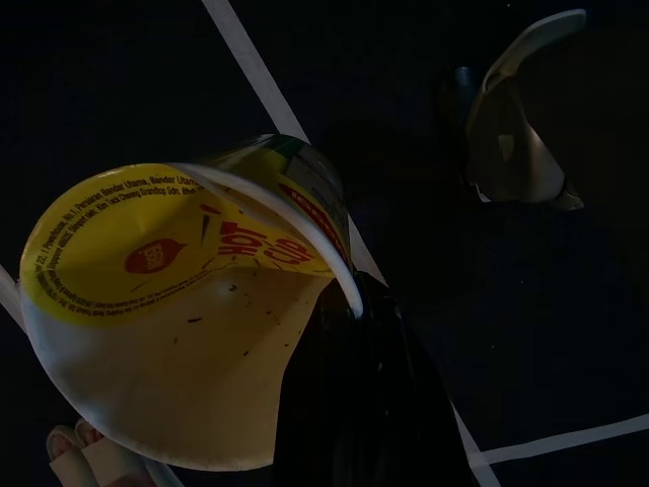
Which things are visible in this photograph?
A paper cup with a printed yellow lid, a black gripper, a pale curved object, white lines on a dark floor and part of a person's feet in pale footwear are visible.

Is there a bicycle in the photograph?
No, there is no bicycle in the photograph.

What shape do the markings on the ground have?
Long, straight stripes

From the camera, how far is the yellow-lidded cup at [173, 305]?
13.5 cm

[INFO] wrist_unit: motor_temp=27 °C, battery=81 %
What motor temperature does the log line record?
The log line records a motor temperature of 27 °C.

